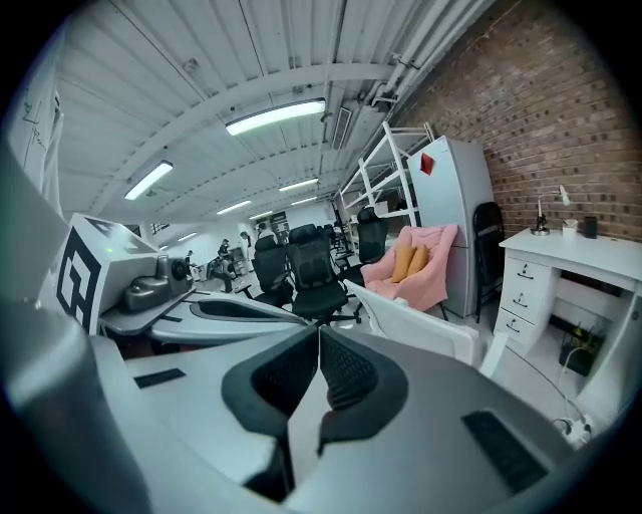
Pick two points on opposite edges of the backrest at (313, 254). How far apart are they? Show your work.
True size ≈ 44.0 cm
Endpoints: (290, 261), (329, 251)
Size in pixels = √((329 - 290)² + (261 - 251)²) = 40 px
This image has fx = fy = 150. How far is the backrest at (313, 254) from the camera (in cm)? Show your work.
Distance from the camera = focal length · true size / size in pixels = 150 · 44.0 / 40 = 165.0 cm
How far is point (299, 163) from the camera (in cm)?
365.0
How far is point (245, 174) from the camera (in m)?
3.270
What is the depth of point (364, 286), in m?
1.482
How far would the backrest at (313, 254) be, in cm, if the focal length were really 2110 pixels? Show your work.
Distance from the camera = focal length · true size / size in pixels = 2110 · 44.0 / 40 = 2321.0 cm
